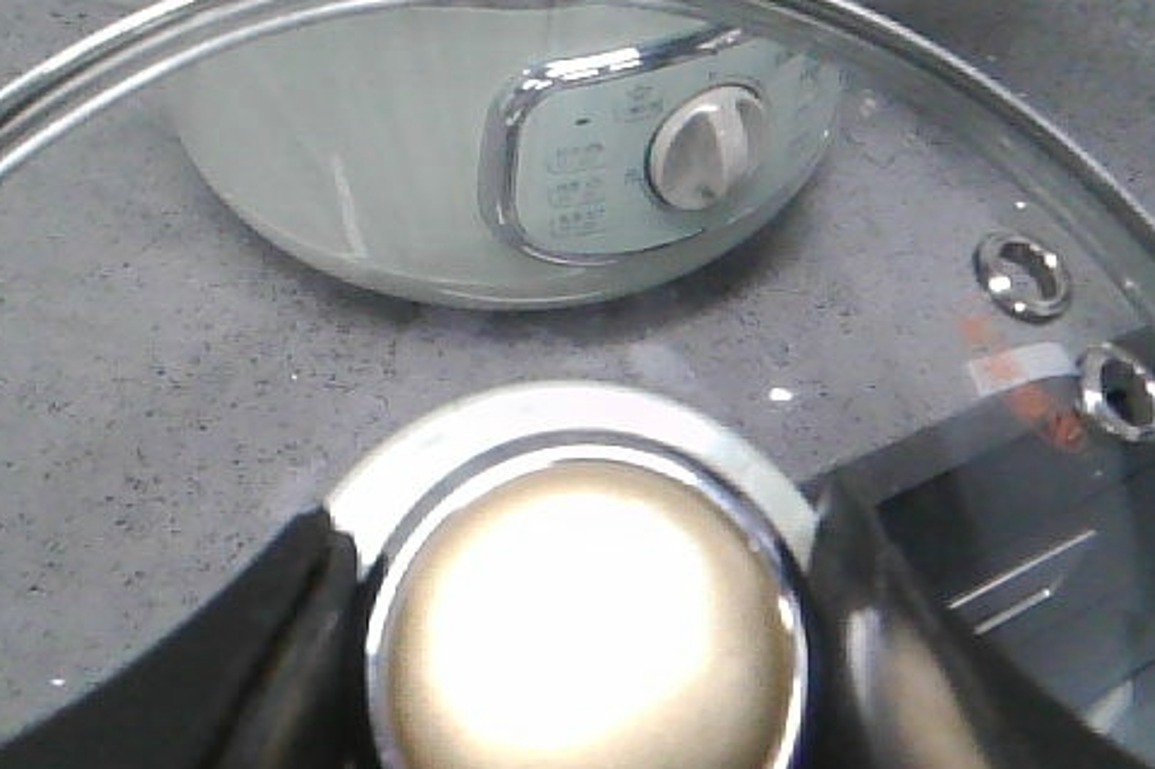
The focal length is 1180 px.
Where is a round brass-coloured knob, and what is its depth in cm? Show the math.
Position in the image: (587, 637)
Edge pixels: (373, 694), (803, 667)
Size in the image = √((803 − 373)² + (694 − 667)²) = 431 px
Physical size ≈ 3.8 cm
Distance = focal length × physical size ÷ size in the image = 1180 × 3.8 ÷ 431 = 10.4 cm
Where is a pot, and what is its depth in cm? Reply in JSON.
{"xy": [613, 150], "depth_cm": 32.4}
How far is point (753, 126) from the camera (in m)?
0.334
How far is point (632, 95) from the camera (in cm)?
31.4
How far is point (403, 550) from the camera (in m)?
0.110
